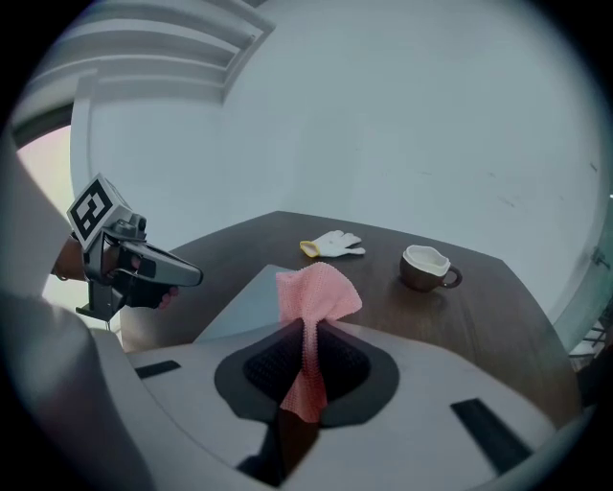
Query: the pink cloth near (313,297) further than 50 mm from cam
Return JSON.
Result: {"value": true}
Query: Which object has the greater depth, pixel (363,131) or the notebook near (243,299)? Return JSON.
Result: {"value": "pixel (363,131)"}
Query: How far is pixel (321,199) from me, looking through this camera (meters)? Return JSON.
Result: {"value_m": 0.708}
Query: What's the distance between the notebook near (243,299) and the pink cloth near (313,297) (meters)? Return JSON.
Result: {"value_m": 0.178}
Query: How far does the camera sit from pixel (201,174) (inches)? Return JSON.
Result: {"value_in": 34.0}
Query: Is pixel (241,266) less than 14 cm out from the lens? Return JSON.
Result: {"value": false}
